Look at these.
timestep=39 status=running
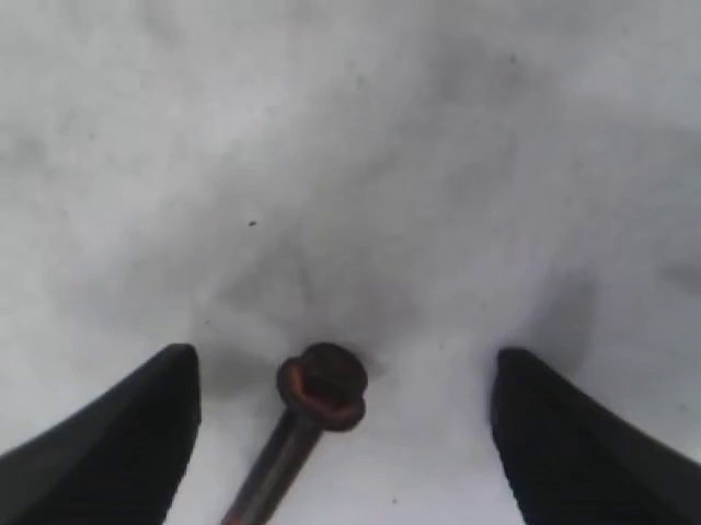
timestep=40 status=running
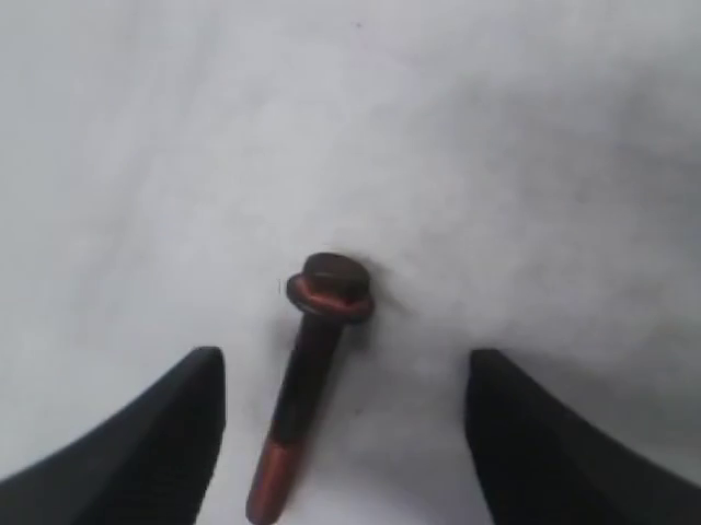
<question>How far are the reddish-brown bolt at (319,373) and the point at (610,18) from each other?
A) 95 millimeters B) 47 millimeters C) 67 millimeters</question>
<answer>A</answer>
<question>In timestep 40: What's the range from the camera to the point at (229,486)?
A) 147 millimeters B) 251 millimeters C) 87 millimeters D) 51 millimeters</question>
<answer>A</answer>
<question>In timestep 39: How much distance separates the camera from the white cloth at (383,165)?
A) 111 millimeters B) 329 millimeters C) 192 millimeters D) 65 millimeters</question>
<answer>A</answer>
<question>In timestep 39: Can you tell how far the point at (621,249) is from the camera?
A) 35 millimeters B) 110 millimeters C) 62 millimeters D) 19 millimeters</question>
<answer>B</answer>
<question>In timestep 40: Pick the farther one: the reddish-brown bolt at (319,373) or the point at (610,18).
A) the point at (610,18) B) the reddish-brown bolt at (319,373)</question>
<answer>B</answer>
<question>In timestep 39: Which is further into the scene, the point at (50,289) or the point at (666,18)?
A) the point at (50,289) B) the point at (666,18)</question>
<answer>A</answer>
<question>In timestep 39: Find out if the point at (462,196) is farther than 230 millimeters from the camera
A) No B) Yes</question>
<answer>A</answer>
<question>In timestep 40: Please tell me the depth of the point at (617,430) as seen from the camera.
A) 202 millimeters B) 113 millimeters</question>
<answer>B</answer>
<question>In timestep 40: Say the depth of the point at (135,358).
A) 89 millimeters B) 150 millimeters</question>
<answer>B</answer>
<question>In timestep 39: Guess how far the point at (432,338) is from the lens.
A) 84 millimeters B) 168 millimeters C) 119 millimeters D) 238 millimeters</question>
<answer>C</answer>
